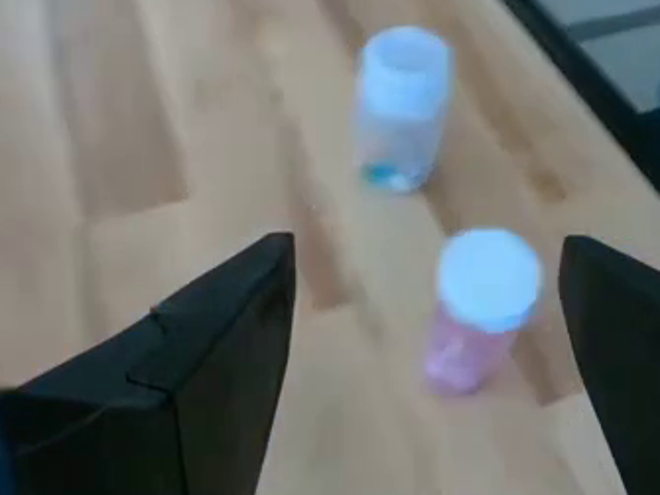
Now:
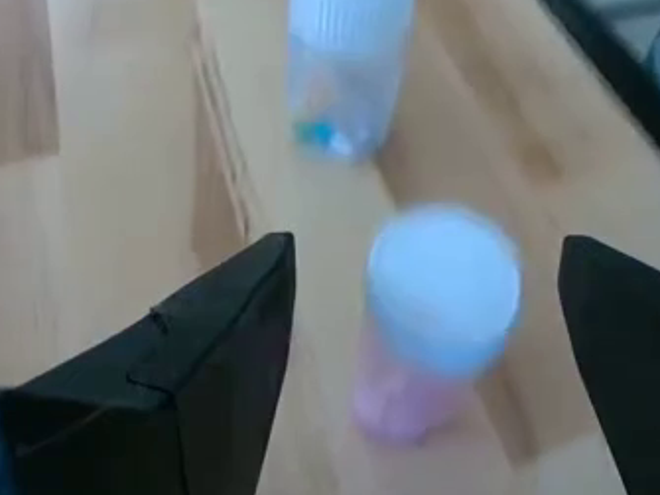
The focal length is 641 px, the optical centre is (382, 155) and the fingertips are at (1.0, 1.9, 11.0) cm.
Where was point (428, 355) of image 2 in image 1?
[476, 331]
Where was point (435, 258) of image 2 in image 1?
[483, 264]
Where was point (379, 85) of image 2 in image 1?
[424, 136]
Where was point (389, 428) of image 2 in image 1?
[452, 384]
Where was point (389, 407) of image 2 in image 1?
[451, 369]
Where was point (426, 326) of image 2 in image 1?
[474, 311]
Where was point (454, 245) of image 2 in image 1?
[492, 255]
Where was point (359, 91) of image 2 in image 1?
[410, 141]
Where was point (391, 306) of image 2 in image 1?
[449, 299]
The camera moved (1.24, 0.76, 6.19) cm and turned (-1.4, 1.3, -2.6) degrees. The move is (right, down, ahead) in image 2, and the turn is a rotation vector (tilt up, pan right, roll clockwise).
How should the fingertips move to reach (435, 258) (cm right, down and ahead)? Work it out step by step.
Match in image 1: (483, 264)
Lens distortion: small
Corrected for the turn = (483, 264) rotated by (1.4, -1.3, 2.6) degrees = (463, 252)
Disparity in x = 463 − 435 = 28 px
Pixels from centre = 463 − 382 = 81 px
Depth = (focal length × move right − pixels from centre × move ahead) ÷ disparity = (641 × 1.24 − 81 × 6.19) ÷ 28 = (794.84 − 501.39) ÷ 28 = 293.45 ÷ 28 = 10.5 cm
Right of the camera = (x − centre x) × depth ÷ focal length = (435 − 382) × 10.5 ÷ 641 = 0.9 cm
Down from the camera = (y − centre y) × depth ÷ focal length = (258 − 155) × 10.5 ÷ 641 = 1.7 cm
Offset = (right, down, depth) − fingertips = (0.9, 1.7, 10.5) − (1.0, 1.9, 11.0) = (-0.1, -0.2, -0.5) cm
Between the fingers? yes
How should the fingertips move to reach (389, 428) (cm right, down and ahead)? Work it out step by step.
Match in image 1: (452, 384)
Lens distortion: small
Corrected for the turn = (452, 384) rotated by (1.4, -1.3, 2.6) degrees = (427, 369)
Disparity in y = 369 − 428 = -59 px
Pixels from centre = 369 − 155 = 214 px
Depth = (focal length × move down − pixels from centre × move ahead) ÷ disparity = (641 × 0.76 − 214 × 6.19) ÷ (-59) = (487.16 − 1324.66) ÷ (-59) = -837.5 ÷ (-59) = 14.2 cm
Right of the camera = (x − centre x) × depth ÷ focal length = (389 − 382) × 14.2 ÷ 641 = 0.2 cm
Down from the camera = (y − centre y) × depth ÷ focal length = (428 − 155) × 14.2 ÷ 641 = 6.0 cm
Offset = (right, down, depth) − fingertips = (0.2, 6.0, 14.2) − (1.0, 1.9, 11.0) = (-0.8, 4.1, 3.2) cm
Between the fingers? no
